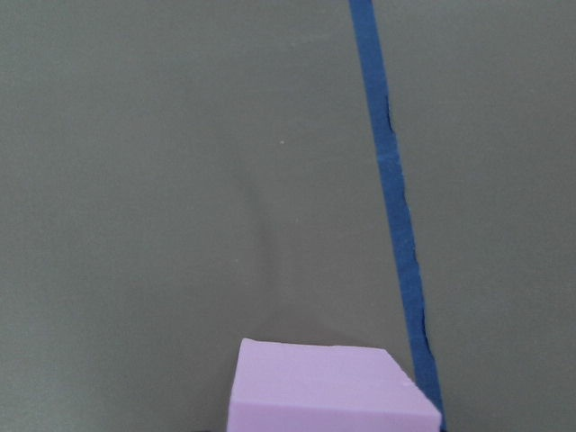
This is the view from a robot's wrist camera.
The estimated depth of the point at (89, 157) from the camera is 18.0 centimeters.
Seen from the camera, the point at (293, 65) lies at a depth of 18.2 centimeters.
In the real scene, the point at (2, 34) and the point at (62, 266) are separated by 10.3 centimeters, point to point.
The point at (323, 355) sits 17.2 centimeters from the camera.
